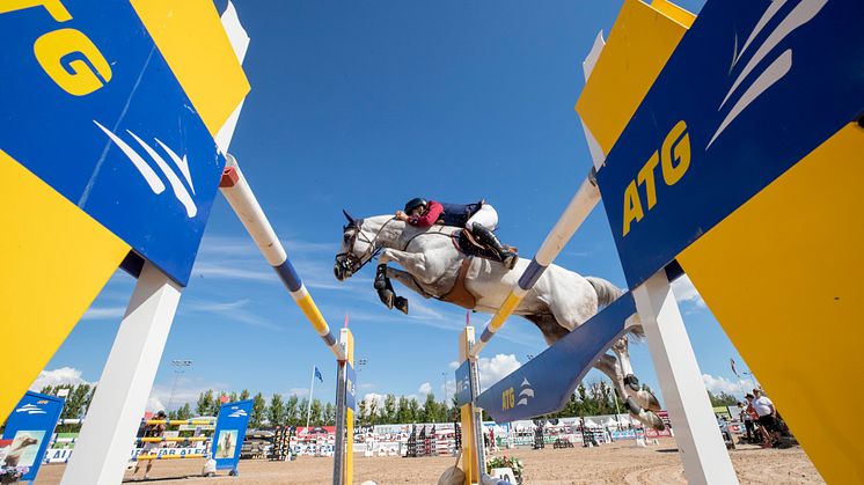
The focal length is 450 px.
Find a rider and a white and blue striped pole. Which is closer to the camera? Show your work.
Rider: pixel (460, 218), depth: about 419.4 cm
White and blue striped pole: pixel (272, 248), depth: about 230.2 cm
Compare the depths: 230.2 < 419.4
Closer to the camera: white and blue striped pole
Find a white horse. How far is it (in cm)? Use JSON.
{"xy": [489, 289], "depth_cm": 345.5}
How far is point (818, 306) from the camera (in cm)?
101.1
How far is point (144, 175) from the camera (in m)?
1.274
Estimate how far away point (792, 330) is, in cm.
104.8
